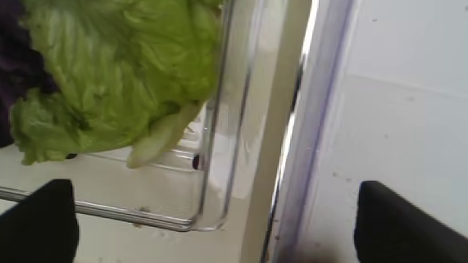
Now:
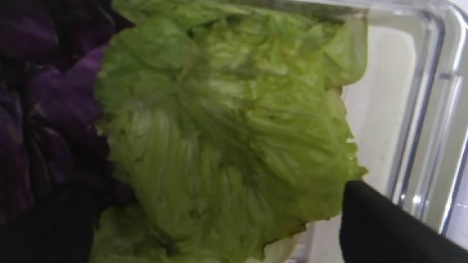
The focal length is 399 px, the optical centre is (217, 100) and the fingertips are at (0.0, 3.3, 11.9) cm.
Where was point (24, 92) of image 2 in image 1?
out of view
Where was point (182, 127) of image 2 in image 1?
[85, 27]
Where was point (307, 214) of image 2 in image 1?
[179, 97]
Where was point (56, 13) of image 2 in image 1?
out of view
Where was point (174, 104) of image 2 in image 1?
[76, 7]
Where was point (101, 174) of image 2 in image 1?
[30, 63]
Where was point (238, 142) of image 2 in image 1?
[124, 39]
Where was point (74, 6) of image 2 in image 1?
out of view
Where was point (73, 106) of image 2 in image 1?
[8, 8]
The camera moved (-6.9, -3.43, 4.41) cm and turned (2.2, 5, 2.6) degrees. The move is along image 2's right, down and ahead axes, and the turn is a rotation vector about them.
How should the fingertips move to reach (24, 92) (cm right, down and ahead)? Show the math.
Match in image 1: out of view, so can't triangulate
Depth ≈ 14.1 cm
Right of the camera = (x − centre x) × depth / focal length = (24 − 217) × 14.1 / 399 = -6.8 cm
Down from the camera = (y − centre y) × depth / focal length = (92 − 100) × 14.1 / 399 = -0.3 cm
From the fingertips = (right, down, depth) − fingertips = (-6.8, -0.3, 14.1) − (0.0, 3.3, 11.9) = (-6.8, -3.6, 2.2) cm
Between the fingers? no
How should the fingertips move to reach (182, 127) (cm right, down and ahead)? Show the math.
Match in image 1: (85, 27)
Lens distortion: small
Corrected for the turn = (85, 27) rotated by (-2.2, -5, -2.6) degrees = (43, 48)
Shift in x = 43 − 182 = -139 px
Pixels from centre = 43 − 217 = -174 px
Depth = (focal length × move right − pixels from centre × move ahead) / shift = (399 × (-6.9) − (-174) × 4.41) / (-139) = (-2753.1 − (-767.34)) / (-139) = -1985.76 / (-139) = 14.3 cm
Right of the camera = (x − centre x) × depth / focal length = (182 − 217) × 14.3 / 399 = -1.3 cm
Down from the camera = (y − centre y) × depth / focal length = (127 − 100) × 14.3 / 399 = 1.0 cm
From the fingertips = (right, down, depth) − fingertips = (-1.3, 1.0, 14.3) − (0.0, 3.3, 11.9) = (-1.3, -2.3, 2.4) cm
Between the fingers? no
